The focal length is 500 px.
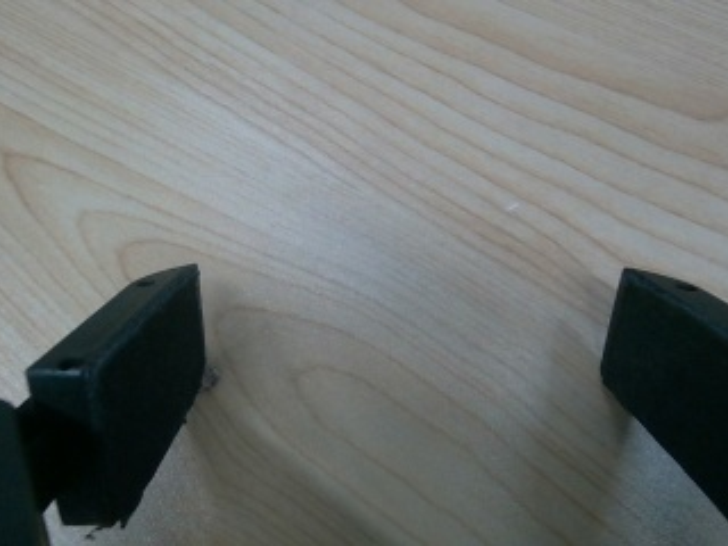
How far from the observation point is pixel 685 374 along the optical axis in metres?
0.07

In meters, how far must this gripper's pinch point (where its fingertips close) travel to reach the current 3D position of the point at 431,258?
0.01

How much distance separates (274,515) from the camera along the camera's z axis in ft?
0.30

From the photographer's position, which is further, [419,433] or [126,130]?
[126,130]

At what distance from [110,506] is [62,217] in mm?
82

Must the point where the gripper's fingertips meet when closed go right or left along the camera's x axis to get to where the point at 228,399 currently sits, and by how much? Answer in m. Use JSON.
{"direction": "left", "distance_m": 0.034}

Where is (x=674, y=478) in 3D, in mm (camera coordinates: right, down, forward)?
(59, 39, 94)

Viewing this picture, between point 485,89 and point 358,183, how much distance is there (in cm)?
4.8

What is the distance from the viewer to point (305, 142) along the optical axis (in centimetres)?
12.9

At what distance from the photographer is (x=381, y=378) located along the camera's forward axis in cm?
10.2

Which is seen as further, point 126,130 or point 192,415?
point 126,130

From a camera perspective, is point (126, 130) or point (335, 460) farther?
point (126, 130)

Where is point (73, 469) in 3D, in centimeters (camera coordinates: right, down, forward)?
(-3.7, 2.5, 6.2)

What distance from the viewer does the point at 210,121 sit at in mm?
132

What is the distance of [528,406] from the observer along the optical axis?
0.328 feet

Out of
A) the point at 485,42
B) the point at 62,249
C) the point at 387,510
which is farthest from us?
the point at 485,42

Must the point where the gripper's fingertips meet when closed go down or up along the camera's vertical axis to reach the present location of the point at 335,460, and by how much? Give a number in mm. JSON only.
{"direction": "down", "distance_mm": 30}

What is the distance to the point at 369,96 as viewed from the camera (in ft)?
0.45

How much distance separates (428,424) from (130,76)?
125mm

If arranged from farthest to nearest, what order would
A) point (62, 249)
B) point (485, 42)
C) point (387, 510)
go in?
point (485, 42) → point (62, 249) → point (387, 510)

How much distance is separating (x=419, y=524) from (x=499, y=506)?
15mm

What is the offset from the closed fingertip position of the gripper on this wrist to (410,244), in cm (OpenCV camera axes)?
(0.4, -1.3, 0.3)

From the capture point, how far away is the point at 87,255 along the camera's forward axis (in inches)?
4.47

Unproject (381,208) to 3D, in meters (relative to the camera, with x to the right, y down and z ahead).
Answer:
(0.004, -0.016, 0.120)

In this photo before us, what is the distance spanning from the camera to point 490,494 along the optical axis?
0.09 m

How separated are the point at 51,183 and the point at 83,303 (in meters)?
0.04
